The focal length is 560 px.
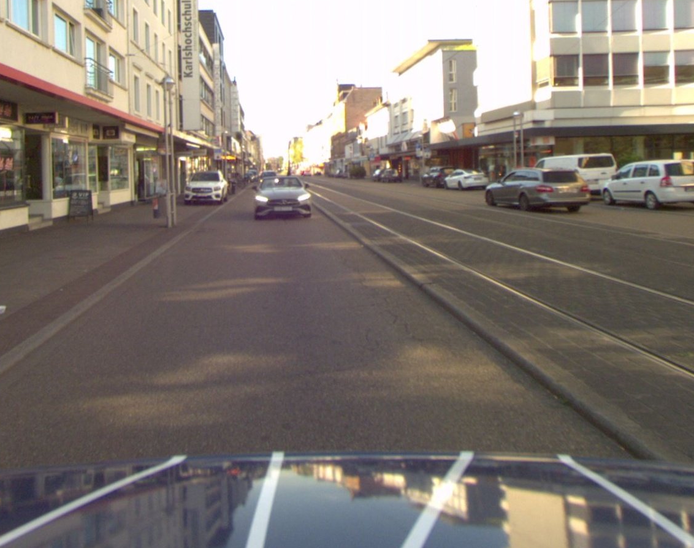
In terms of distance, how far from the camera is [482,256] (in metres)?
10.1

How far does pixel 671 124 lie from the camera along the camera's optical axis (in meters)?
34.6

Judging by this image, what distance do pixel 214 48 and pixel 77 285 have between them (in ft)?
193

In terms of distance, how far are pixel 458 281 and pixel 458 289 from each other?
584mm

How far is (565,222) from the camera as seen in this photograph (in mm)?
15844

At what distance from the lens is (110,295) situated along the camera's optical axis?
7.59m

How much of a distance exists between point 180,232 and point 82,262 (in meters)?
5.17

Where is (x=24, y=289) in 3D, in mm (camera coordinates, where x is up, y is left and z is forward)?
(-238, 4763, 7823)

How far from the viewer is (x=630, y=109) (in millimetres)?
34265

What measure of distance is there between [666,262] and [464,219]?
7162 mm

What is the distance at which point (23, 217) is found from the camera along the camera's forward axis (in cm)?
1359

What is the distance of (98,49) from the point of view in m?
20.1

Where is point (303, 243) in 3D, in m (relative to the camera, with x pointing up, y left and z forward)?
(0.73, 1.06, 12.71)

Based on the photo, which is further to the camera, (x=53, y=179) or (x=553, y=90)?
(x=553, y=90)

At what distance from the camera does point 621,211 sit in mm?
20700

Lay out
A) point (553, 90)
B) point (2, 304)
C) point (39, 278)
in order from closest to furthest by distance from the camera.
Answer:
point (2, 304) < point (39, 278) < point (553, 90)

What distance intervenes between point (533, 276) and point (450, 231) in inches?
219

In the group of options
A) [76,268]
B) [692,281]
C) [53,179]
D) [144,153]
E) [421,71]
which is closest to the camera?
[692,281]

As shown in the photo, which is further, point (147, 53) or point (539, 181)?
point (147, 53)

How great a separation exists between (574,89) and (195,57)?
982 inches

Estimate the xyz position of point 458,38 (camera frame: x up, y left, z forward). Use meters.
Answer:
(24.26, -11.27, 56.30)

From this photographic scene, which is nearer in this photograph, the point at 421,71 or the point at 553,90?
the point at 553,90

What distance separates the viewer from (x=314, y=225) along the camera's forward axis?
16.2 meters
